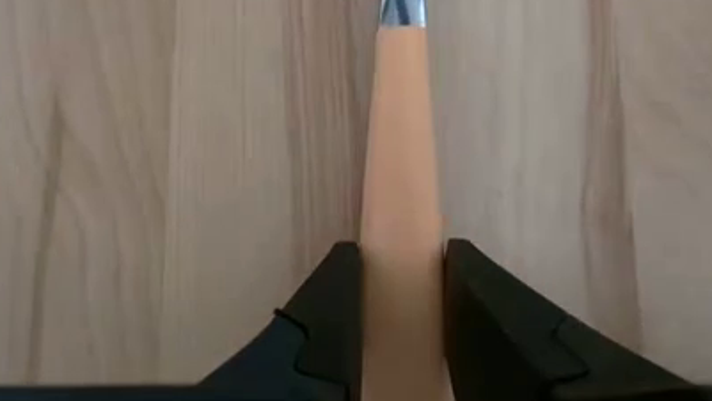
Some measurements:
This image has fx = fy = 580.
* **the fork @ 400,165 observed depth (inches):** 4.0
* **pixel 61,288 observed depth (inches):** 4.2
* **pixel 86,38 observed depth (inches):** 4.5
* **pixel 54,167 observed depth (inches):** 4.3
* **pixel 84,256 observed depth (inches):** 4.2
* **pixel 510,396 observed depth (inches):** 2.7
